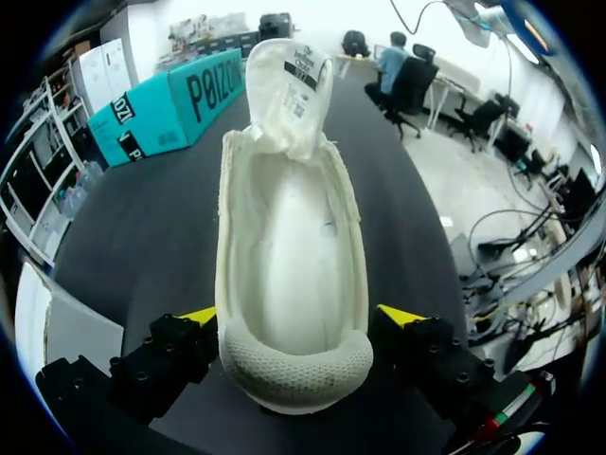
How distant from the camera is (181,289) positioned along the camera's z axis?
0.533ft

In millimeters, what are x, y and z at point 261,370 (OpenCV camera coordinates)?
(-15, 48, 57)

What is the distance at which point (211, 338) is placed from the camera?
83mm

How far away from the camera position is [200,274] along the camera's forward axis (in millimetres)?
173

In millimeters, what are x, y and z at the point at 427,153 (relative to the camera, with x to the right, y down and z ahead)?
(1287, -840, 1689)

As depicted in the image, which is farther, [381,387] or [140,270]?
[140,270]

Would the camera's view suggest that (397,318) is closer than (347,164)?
Yes

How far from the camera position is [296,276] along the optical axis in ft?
0.523

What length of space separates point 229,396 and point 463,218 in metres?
1.725

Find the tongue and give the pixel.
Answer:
[289, 80]

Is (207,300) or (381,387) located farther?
(207,300)

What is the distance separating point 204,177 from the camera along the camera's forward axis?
9.95 inches

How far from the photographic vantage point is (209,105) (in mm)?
336

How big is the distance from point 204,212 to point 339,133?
26.0cm

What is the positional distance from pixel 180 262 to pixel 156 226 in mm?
75

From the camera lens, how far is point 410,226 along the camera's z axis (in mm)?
209

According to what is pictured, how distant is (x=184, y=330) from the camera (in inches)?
2.62

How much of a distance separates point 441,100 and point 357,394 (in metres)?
3.159
